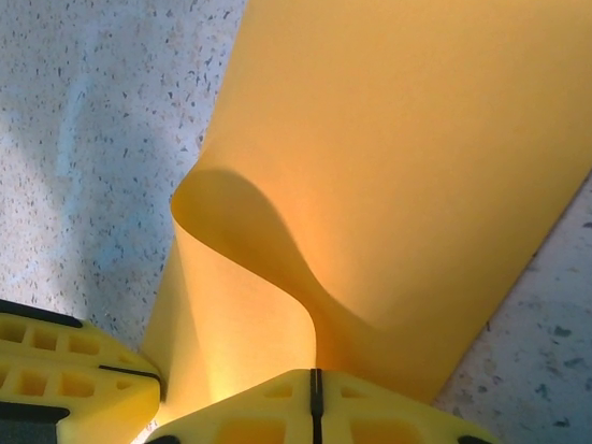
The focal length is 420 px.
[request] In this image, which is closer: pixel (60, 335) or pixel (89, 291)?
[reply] pixel (60, 335)
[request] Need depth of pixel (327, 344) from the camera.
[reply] approximately 10.3 cm
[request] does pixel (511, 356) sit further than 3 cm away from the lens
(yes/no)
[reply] yes
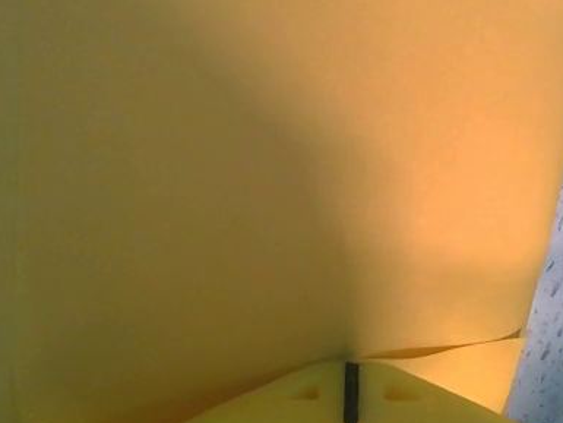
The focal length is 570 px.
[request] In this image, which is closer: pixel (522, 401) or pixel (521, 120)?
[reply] pixel (521, 120)
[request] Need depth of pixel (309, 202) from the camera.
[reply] approximately 8.0 cm
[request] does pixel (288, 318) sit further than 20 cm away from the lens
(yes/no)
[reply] no
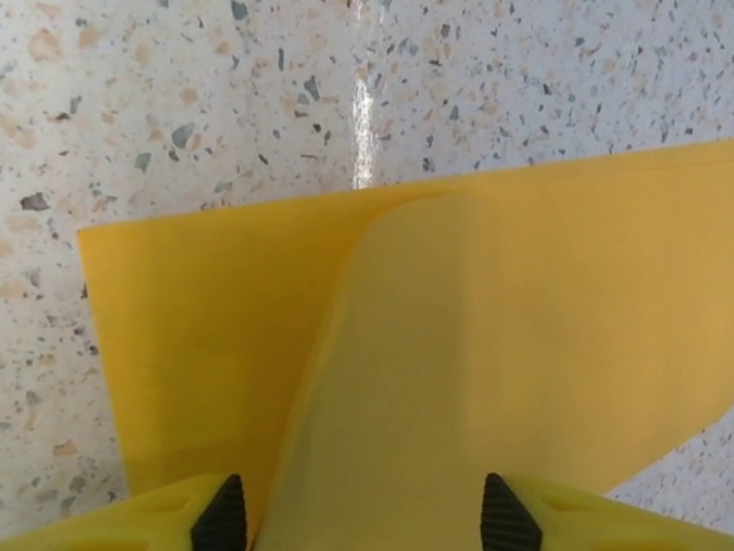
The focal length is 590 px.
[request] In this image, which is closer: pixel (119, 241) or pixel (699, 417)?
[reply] pixel (119, 241)
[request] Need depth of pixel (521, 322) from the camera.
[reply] approximately 14.3 cm
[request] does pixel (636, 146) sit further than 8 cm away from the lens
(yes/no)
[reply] yes
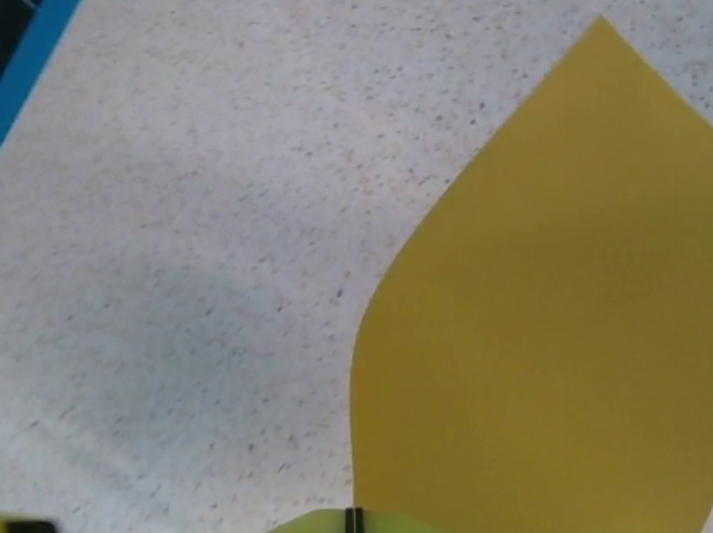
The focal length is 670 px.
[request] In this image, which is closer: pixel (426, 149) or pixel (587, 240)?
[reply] pixel (587, 240)
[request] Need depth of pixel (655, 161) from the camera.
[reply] approximately 36.2 cm
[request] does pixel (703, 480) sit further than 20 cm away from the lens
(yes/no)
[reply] yes
